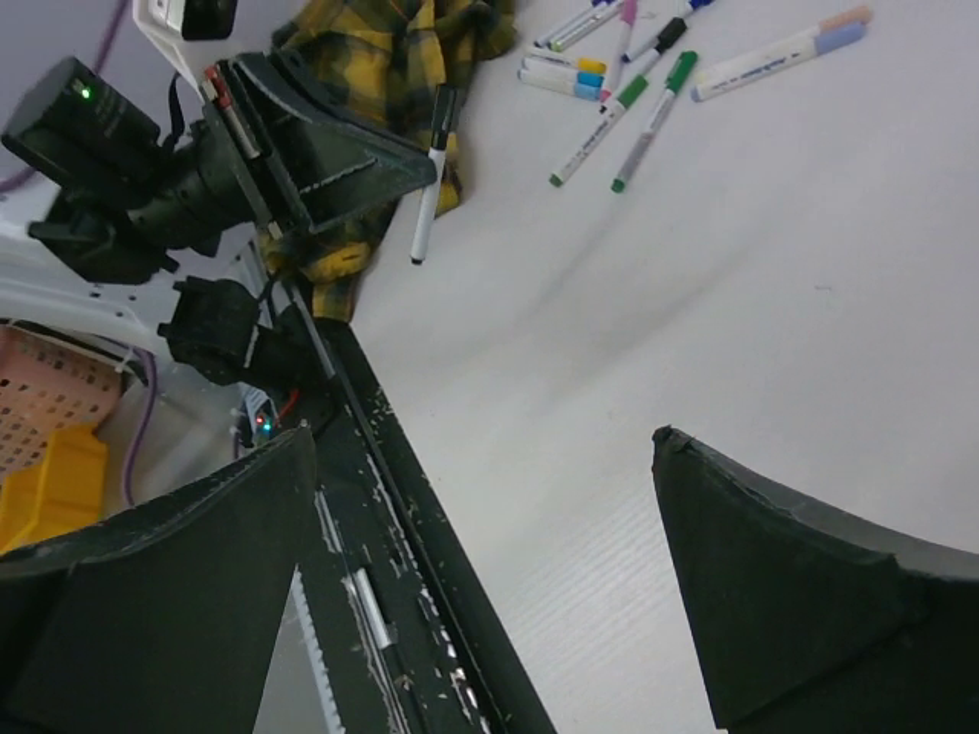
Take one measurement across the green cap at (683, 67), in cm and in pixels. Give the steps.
Actual size ≈ 3.9 cm
Edge pixels: (669, 89), (693, 52)
Apparent size = √((693 - 669)² + (89 - 52)²) = 44 px
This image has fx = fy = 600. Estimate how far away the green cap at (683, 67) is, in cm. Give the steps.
Depth = focal length × actual size / apparent size = 600 × 3.9 / 44 = 53.2 cm
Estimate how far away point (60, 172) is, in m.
0.34
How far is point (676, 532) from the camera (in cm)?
13.1
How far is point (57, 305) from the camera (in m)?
0.52
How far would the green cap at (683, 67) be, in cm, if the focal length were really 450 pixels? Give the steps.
Depth = focal length × actual size / apparent size = 450 × 3.9 / 44 = 39.9 cm
